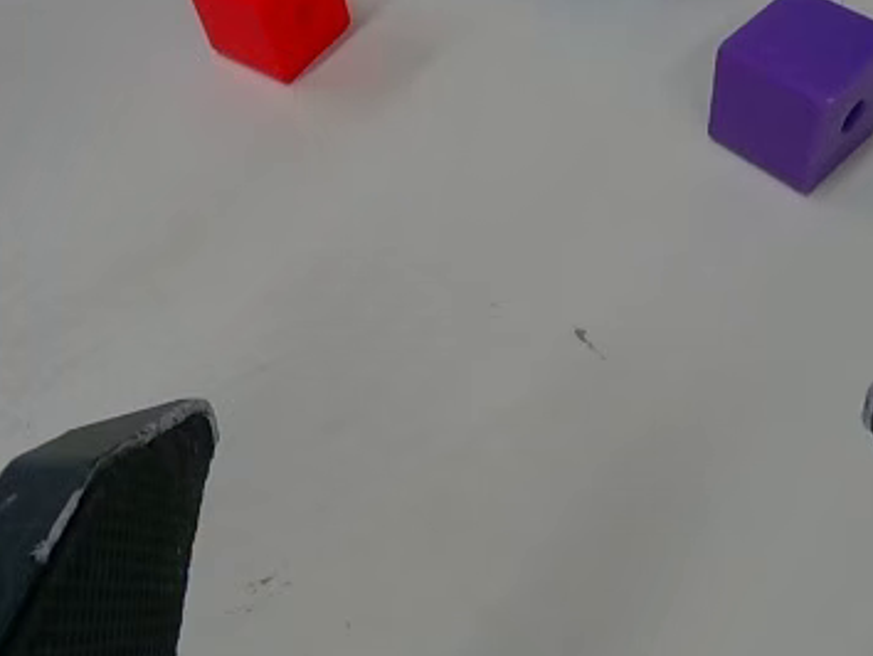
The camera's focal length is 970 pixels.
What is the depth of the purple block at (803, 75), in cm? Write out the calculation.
True span ≈ 3.9 cm
Endpoints: (761, 168), (836, 4)
Apparent span = sqrt((836 - 761)^2 + (168 - 4)^2) = 180 px
Distance from the camera = focal length * true span / apparent span = 970 * 3.9 / 180 = 21.0 cm
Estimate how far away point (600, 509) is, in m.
0.179
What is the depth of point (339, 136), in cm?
24.7
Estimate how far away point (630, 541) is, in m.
0.174
